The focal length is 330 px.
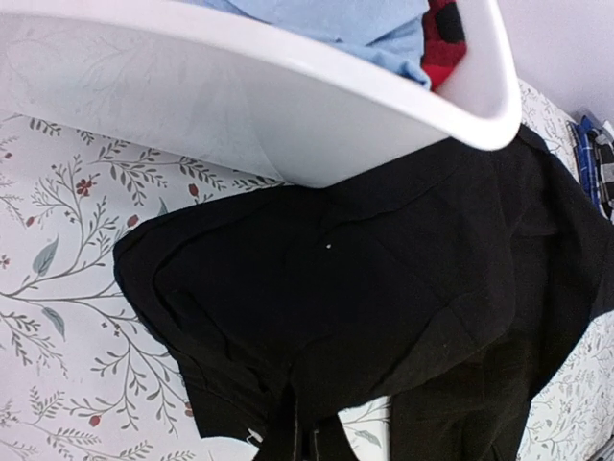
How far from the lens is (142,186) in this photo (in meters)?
0.218

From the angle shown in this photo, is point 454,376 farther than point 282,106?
Yes

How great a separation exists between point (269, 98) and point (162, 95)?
51mm

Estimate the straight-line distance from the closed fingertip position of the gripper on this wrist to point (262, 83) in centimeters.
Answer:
10.4

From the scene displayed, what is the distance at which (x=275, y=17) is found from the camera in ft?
0.585

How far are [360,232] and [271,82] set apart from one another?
6.34 inches

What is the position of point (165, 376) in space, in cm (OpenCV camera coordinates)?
(-9.7, 10.5, 20.0)

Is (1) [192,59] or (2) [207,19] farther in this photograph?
(1) [192,59]

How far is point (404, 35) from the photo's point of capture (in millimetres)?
153

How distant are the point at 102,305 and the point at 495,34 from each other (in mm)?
290

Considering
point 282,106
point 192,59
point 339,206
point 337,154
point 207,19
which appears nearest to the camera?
point 207,19

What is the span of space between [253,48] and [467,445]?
371 millimetres

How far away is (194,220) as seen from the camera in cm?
21.8

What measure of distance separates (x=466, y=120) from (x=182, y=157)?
7.83 inches

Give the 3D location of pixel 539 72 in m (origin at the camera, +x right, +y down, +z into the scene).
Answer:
(0.409, -0.266, 0.422)

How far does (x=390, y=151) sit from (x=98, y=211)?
0.199 meters

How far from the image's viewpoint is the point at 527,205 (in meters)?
0.329

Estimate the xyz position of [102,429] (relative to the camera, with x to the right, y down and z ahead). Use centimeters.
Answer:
(-14.6, 14.8, 17.4)

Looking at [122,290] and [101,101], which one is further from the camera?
[122,290]

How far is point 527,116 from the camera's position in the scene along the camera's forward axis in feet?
1.339

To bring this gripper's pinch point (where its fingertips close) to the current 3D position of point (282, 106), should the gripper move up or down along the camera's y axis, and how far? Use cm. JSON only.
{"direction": "up", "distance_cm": 9.9}

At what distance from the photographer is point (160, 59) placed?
101mm

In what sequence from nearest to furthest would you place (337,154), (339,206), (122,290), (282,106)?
(282,106), (337,154), (122,290), (339,206)

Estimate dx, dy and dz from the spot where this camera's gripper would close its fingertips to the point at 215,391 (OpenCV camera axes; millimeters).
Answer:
(-62, 64, 110)

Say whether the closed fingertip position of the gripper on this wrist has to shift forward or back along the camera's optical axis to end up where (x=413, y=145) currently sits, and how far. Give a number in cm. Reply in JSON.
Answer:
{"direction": "forward", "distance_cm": 4.6}

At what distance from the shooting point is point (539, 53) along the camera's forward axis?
0.380m

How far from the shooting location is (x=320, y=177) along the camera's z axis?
209 millimetres
